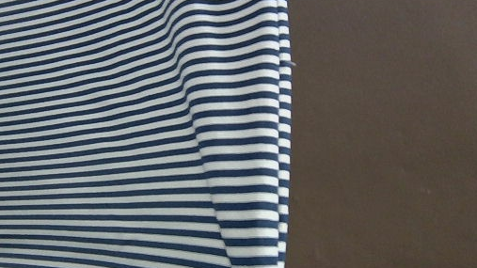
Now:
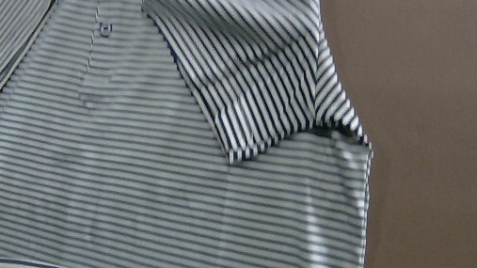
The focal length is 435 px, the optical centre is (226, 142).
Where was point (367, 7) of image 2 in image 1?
out of view
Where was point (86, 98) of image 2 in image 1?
out of view
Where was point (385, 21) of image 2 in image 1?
out of view
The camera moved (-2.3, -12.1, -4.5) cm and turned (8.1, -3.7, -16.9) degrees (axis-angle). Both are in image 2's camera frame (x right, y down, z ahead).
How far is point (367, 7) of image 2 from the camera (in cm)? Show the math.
Match in image 1: out of view, so can't triangulate
Depth ≈ 32.7 cm
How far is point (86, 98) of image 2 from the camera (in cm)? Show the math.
Match in image 1: out of view, so can't triangulate
Depth ≈ 37.9 cm
